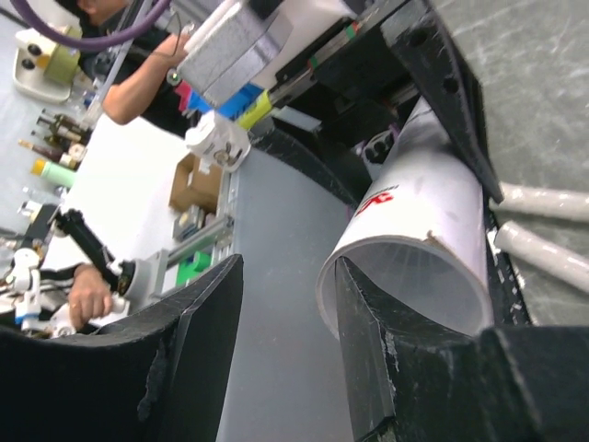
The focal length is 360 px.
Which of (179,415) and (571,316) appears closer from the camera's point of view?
(179,415)

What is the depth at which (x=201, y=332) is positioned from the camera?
0.298 feet

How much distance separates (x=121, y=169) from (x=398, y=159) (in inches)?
101.58

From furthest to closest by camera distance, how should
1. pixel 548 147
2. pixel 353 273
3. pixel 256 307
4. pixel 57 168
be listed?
1. pixel 57 168
2. pixel 256 307
3. pixel 548 147
4. pixel 353 273

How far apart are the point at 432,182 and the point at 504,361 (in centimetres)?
14.5

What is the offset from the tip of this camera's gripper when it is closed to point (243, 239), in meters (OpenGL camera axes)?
(-0.116, -0.024, -0.603)

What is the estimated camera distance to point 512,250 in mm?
351

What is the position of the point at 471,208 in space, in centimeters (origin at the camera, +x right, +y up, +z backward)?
(7.8, 0.5, -16.5)

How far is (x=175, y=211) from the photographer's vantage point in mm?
2593

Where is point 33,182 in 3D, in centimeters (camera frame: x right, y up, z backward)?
(-162.1, 22.3, -215.9)

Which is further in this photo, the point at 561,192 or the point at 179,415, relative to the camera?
the point at 561,192

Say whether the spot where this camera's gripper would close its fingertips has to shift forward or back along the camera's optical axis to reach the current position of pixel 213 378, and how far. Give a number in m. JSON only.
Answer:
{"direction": "back", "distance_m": 0.047}

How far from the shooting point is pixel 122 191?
2.398 metres

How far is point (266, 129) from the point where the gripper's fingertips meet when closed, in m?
0.085

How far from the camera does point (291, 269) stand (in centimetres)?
60.4

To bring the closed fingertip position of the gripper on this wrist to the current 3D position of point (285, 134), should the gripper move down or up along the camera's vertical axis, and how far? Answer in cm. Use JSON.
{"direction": "up", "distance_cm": 6.6}

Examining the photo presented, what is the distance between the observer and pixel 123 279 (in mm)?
901

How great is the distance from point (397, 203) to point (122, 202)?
2539 mm

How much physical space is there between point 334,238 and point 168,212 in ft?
7.345

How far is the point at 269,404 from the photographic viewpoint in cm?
52.5

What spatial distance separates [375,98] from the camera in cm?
22.2

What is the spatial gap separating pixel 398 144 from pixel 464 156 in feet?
0.188

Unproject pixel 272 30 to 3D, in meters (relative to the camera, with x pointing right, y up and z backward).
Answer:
(-0.011, 0.074, -0.141)

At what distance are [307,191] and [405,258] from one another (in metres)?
0.488

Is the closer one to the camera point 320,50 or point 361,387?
point 361,387

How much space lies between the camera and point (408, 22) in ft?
0.501

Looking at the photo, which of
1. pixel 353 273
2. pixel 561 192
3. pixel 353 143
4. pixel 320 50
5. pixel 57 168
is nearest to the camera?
pixel 353 273
